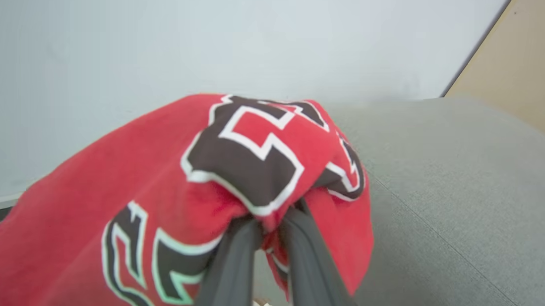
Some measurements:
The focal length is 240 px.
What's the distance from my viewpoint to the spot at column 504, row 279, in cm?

32.3 centimetres

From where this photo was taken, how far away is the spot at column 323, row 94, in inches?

34.0 inches

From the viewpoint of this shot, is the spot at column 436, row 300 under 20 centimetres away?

no

